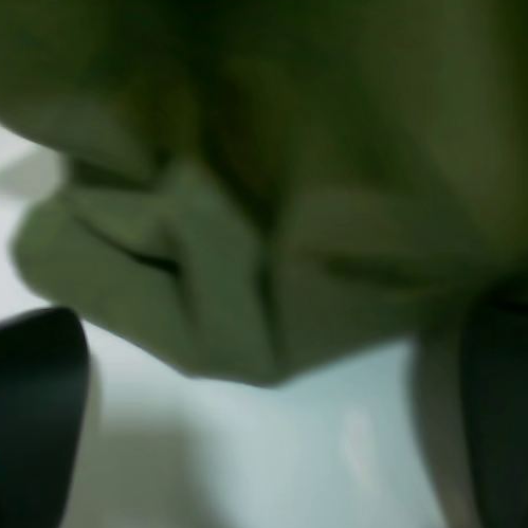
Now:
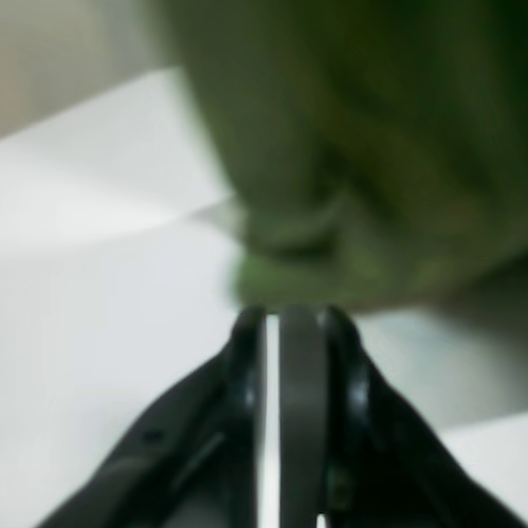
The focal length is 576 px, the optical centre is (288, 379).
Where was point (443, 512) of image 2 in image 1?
on the gripper
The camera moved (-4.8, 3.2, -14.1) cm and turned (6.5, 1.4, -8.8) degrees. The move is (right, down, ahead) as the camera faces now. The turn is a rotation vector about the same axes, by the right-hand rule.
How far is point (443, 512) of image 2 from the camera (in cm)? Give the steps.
In image 1: it moves with the camera, so can't triangulate
Estimated depth ≈ 7.0 cm
